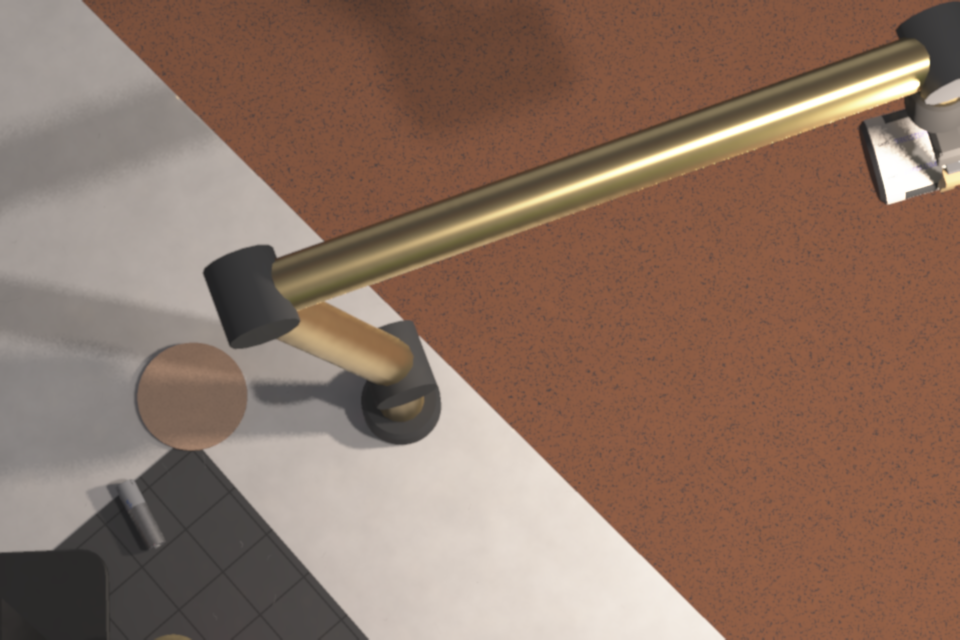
Question: Which is nearer to the camera, would you say: the coaster at pixel [192, 396] or the spot at pixel [461, 359]?
Answer: The coaster at pixel [192, 396], I think.

Question: Checking: how far is the spot at pixel [564, 198] from my camera right now, in feet?
Answer: That's 7.6 feet.

Question: Can you tell if the spot at pixel [188, 357] is closer to the camera than the spot at pixel [717, 127]? (yes/no)
Answer: No.

Question: Judging by depth only, is the spot at pixel [362, 557] nearer to the viewer than the spot at pixel [243, 341]? (yes/no)
Answer: No.

